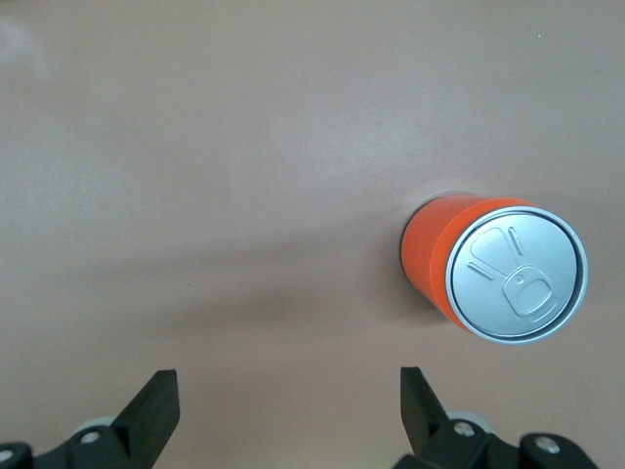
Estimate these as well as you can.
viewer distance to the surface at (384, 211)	0.63 m.
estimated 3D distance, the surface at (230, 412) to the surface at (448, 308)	0.45 m.
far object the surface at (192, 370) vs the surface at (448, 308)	The surface at (192, 370).
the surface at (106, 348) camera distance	0.67 m.
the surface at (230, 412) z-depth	0.69 m.
